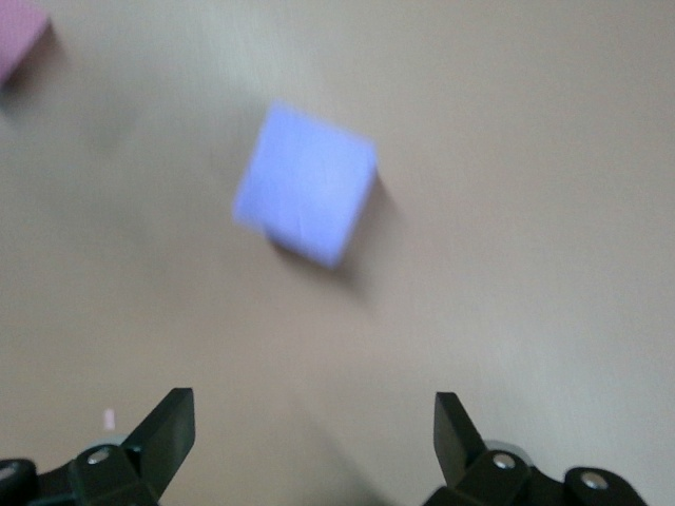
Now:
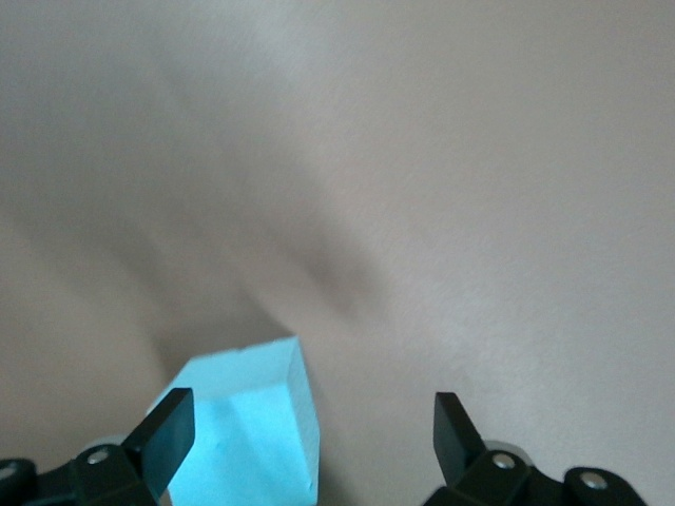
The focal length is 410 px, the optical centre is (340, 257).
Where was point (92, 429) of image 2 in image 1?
out of view
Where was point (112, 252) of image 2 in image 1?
[260, 453]
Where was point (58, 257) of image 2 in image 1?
[219, 460]
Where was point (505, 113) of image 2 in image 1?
[565, 314]
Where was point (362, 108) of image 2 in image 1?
[447, 324]
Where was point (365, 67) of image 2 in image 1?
[446, 293]
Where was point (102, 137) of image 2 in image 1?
[248, 366]
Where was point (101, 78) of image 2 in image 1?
[245, 323]
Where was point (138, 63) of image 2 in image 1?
[271, 309]
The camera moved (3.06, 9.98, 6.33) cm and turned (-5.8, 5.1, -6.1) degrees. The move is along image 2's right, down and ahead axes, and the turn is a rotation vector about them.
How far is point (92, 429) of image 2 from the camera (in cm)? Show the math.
Same point in image 1: out of view, so can't triangulate
Estimated depth ≈ 23.0 cm
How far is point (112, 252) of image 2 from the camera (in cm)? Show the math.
Same point in image 1: (260, 453)
Lens distortion: small
Without the rotation = (260, 453) rotated by (5.8, -5.1, 6.1) degrees = (207, 397)
Shift in y = 397 - 252 = 145 px
Pixels from centre = 397 - 257 = 140 px
Depth = (focal length · move down - pixels from centre · move ahead) / shift = (410 · 9.98 - 140 · 6.33) / 145 = (4091.8 - 886.2) / 145 = 3205.6 / 145 = 22.1 cm
